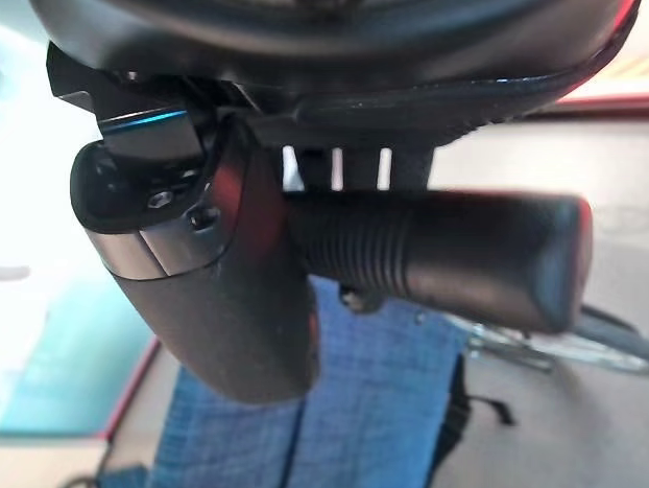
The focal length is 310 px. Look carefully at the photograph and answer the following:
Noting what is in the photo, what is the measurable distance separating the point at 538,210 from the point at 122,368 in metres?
1.805

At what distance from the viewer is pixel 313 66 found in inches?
1.79

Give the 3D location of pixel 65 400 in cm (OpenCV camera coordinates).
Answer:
(-113.2, 68.4, 133.5)

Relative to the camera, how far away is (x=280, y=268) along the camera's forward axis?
72 mm

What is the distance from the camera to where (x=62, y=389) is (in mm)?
1321

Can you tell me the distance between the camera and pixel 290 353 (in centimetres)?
8.2

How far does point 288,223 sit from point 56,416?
185.5 centimetres

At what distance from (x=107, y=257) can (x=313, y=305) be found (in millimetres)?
50

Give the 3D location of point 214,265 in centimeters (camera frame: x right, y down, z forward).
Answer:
(-2.1, 0.4, 6.0)

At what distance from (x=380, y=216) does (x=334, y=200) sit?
0.014m

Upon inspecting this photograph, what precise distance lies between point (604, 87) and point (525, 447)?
0.637 meters

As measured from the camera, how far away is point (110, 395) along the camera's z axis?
1436 millimetres

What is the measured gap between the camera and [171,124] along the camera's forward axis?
5.2cm

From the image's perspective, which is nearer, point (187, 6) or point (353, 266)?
point (187, 6)

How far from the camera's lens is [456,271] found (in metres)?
0.062

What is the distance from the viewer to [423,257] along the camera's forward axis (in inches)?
2.56

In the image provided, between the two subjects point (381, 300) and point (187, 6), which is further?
point (381, 300)

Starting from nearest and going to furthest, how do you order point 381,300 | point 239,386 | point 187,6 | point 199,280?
point 187,6
point 199,280
point 239,386
point 381,300

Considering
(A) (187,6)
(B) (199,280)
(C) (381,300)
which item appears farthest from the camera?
(C) (381,300)

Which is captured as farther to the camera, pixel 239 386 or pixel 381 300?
pixel 381 300

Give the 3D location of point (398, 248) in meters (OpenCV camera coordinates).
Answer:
(0.016, 0.001, 0.068)

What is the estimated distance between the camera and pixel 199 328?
0.226ft
